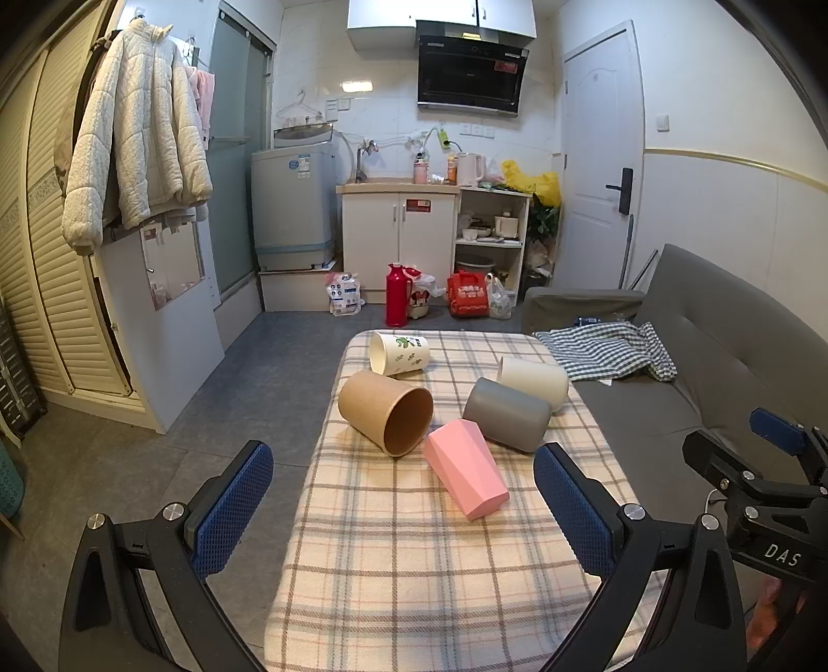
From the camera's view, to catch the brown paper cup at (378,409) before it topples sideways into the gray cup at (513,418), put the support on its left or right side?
right

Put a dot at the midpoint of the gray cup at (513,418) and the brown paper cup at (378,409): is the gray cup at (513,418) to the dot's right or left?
right

